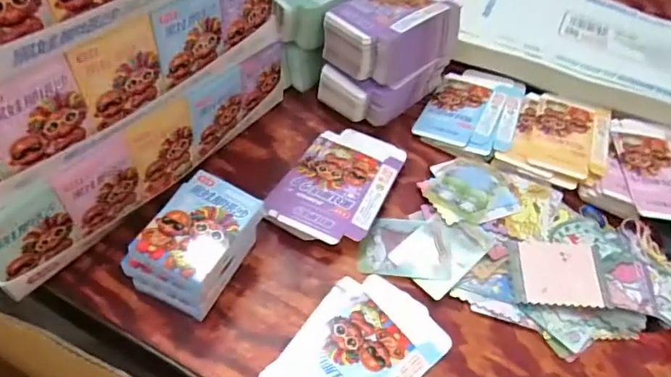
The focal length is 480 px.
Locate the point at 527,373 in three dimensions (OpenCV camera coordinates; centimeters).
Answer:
(16.2, 15.6, 40.6)

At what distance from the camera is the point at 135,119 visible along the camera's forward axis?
0.39 metres

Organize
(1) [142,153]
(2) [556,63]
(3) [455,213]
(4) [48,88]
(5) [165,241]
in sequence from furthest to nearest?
1. (2) [556,63]
2. (3) [455,213]
3. (1) [142,153]
4. (5) [165,241]
5. (4) [48,88]

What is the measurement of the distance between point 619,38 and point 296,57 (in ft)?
1.38

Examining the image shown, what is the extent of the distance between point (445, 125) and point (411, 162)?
2.68 inches

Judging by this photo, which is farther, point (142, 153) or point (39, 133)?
point (142, 153)

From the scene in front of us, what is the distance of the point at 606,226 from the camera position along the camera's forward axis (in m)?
0.50

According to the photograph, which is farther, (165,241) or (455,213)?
(455,213)

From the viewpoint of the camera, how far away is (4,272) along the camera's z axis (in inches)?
14.43

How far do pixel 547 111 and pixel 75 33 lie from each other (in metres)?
0.50

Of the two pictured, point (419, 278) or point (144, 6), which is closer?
point (144, 6)

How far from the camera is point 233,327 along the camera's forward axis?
0.41m

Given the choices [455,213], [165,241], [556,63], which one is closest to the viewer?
[165,241]

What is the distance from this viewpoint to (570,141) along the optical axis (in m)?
0.54

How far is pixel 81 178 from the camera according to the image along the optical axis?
379mm

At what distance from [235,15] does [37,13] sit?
172 mm

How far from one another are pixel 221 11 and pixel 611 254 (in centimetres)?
42.4

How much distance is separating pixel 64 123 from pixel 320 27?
0.29 meters

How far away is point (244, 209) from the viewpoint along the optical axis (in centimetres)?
40.1

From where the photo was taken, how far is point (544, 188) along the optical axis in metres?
0.52

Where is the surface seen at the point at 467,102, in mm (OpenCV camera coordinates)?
(161, -105, 586)

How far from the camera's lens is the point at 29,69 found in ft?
0.98

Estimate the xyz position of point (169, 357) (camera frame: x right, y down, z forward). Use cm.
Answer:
(-13.4, 13.7, 38.7)
